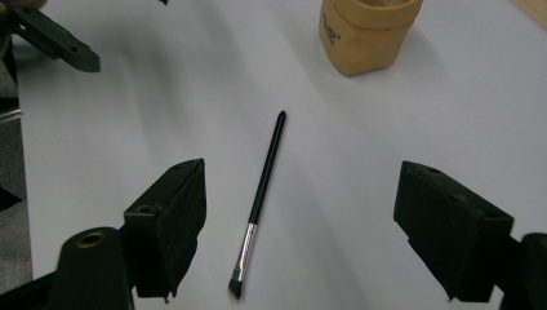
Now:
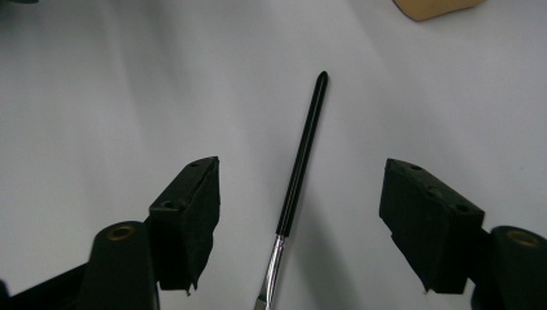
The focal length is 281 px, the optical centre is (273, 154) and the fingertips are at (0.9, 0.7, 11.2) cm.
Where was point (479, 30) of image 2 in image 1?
[390, 83]
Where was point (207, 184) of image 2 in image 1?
[189, 187]
